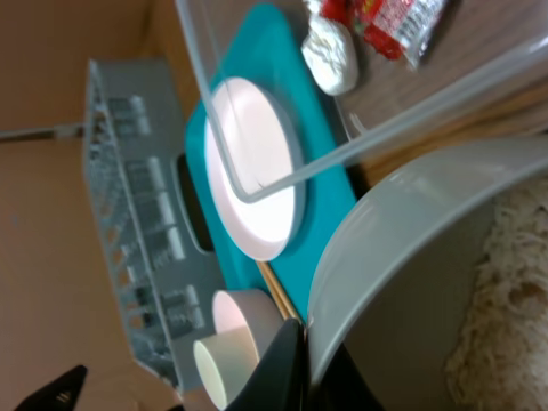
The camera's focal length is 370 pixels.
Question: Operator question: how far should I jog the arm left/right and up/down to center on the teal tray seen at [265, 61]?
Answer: Left by 4.0 cm and up by 4.9 cm

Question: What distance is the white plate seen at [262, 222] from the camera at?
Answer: Roughly 40.2 cm

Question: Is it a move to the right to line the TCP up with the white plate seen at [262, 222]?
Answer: No

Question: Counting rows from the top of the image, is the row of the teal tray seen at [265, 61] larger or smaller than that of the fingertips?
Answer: Smaller

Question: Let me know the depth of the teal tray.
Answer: Roughly 34.3 cm

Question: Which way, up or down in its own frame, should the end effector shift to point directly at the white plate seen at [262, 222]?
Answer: Down

